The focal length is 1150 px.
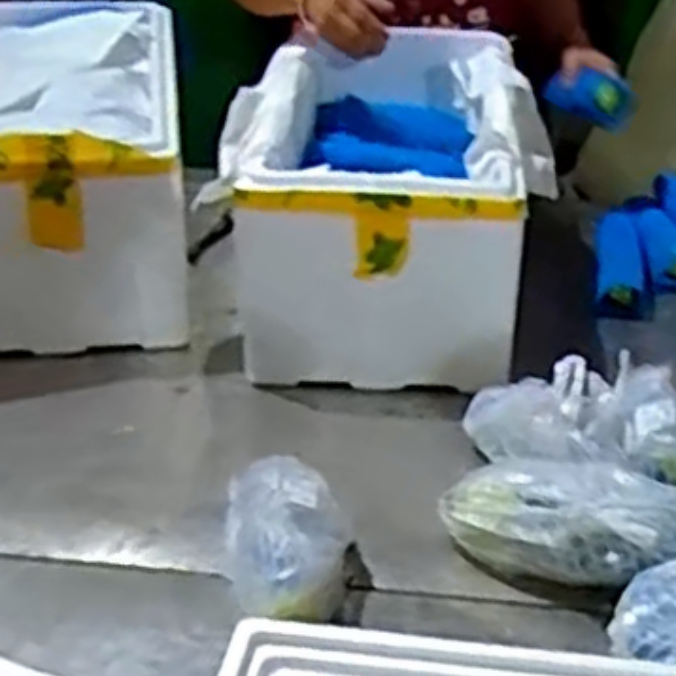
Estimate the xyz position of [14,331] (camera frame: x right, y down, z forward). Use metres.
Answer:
(-0.349, -0.005, 1.303)

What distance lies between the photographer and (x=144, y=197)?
124.6 cm

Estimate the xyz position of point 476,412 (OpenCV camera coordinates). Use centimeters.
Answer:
(13.8, 7.4, 113.1)

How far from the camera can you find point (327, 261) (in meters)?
1.183

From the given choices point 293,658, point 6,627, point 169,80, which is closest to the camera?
point 293,658

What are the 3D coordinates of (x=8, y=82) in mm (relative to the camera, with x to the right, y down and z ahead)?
(-362, -282, 1345)

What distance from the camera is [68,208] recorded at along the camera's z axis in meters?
1.232

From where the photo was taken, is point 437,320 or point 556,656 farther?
point 437,320

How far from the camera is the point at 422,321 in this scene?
1.204 metres

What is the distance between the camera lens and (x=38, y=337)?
1312 millimetres

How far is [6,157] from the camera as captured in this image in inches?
46.50

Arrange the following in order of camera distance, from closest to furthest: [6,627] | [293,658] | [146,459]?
1. [293,658]
2. [6,627]
3. [146,459]

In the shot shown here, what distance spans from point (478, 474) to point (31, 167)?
543 millimetres

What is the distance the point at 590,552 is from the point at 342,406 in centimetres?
38.0

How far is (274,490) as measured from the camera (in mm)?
966

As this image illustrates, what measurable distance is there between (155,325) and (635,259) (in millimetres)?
592

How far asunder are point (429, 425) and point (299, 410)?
0.144m

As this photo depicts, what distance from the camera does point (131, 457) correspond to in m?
1.154

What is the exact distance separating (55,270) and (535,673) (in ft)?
2.270

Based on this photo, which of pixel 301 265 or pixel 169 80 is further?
pixel 169 80

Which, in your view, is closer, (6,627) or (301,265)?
(6,627)

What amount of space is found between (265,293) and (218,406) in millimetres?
133

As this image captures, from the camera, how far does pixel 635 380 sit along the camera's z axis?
44.90 inches
